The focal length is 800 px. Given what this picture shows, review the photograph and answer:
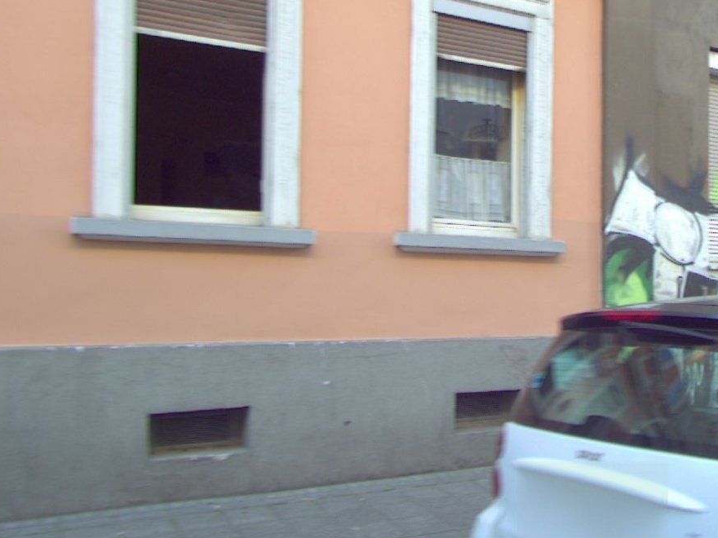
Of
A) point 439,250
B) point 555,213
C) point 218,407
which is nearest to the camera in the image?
point 218,407

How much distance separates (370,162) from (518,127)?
1.50m

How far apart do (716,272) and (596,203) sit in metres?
1.64

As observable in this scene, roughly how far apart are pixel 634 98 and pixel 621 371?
4.83 metres

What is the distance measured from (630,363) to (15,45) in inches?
168

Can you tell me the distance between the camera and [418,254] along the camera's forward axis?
6.30 meters

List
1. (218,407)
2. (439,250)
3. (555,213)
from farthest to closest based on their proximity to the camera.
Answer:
(555,213) > (439,250) > (218,407)

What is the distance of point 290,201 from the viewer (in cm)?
592

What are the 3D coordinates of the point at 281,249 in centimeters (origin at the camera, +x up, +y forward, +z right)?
(13, 589, -52)

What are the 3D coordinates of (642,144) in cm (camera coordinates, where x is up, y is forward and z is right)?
(109, 703, 258)

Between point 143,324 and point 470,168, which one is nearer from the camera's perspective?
point 143,324

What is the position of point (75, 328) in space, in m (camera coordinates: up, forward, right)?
(-0.36, 5.38, -1.74)

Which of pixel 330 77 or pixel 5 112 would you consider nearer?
pixel 5 112

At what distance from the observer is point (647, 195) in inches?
277

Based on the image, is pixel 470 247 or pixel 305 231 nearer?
pixel 305 231

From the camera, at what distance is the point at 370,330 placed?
6.15 meters

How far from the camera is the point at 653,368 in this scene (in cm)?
250

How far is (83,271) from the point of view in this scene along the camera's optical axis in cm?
541

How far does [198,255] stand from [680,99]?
4679 millimetres

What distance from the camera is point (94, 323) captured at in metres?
5.43

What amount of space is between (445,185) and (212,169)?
540cm

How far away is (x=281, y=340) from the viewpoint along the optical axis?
5.75m

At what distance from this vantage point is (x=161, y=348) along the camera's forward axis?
215 inches
